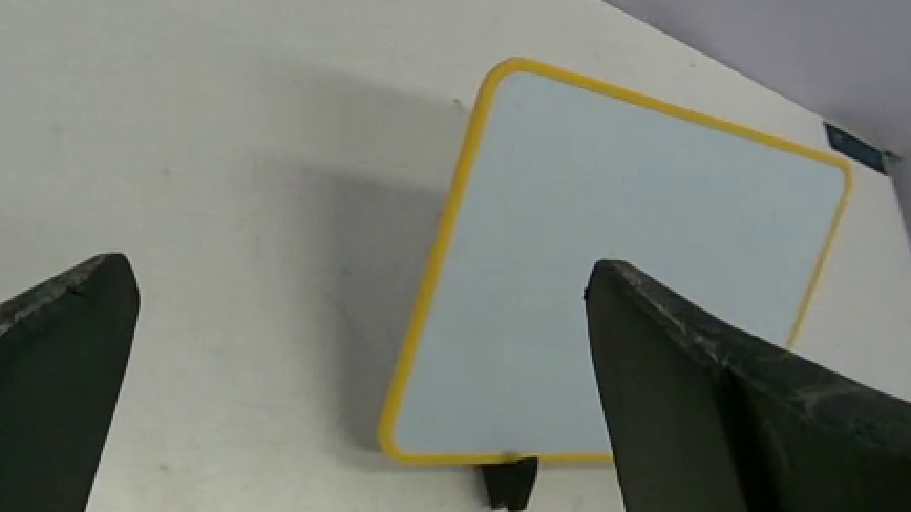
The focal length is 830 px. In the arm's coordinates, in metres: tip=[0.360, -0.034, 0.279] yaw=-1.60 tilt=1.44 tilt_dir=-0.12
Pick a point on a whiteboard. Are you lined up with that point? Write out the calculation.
Whiteboard: at (582, 171)
Going straight down, the gripper lands at: (29, 489)
Error right in the image ~ 0.209 m
Error up in the image ~ 0.155 m
Image right, in the arm's axes = (cos(yaw), sin(yaw)) = (cos(-1.60), sin(-1.60)) = (-0.029, -1.000)
Image up, in the arm's axes = (-sin(yaw), cos(yaw)) = (1.000, -0.029)
Move = error right * image right + error up * image up = 0.209 * (-0.029, -1.000) + 0.155 * (1.000, -0.029) = (0.149, -0.213) m
Goal = tip + move = (0.360, -0.034) + (0.149, -0.213) = (0.509, -0.247) m
Distance to move = sqrt(0.149**2 + (-0.213)**2) = 0.260 m
Lined up (within 0.02 m)? 0.260 >= 0.02, so no
